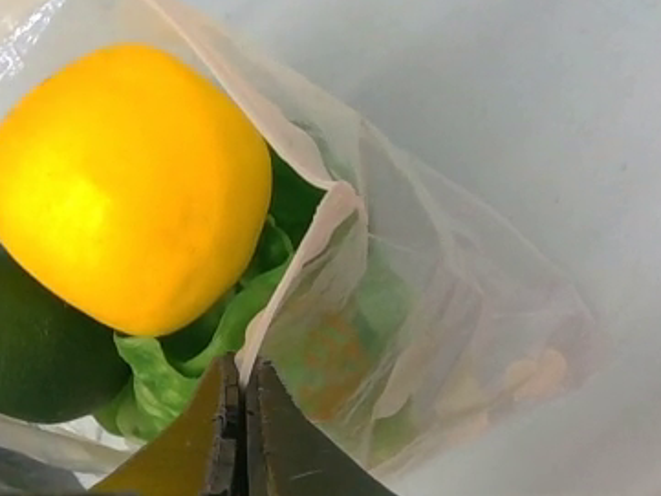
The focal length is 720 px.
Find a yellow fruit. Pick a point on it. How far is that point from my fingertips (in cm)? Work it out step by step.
Where the fingertips would meet: pixel (239, 362), depth: about 14.9 cm
Yellow fruit: pixel (125, 174), depth: about 18.0 cm
Forward = object depth - fingertip depth = 18.0 - 14.9 = 3.1 cm
Right of the fingertips: about -2.9 cm
Down from the fingertips: about -4.4 cm
Straight-line distance = sqrt(forward^2 + right^2 + down^2) = sqrt(3.1^2 + (-2.9)^2 + (-4.4)^2) = 6.1 cm
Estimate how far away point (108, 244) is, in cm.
18.1
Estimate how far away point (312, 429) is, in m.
0.103
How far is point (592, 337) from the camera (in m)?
0.337
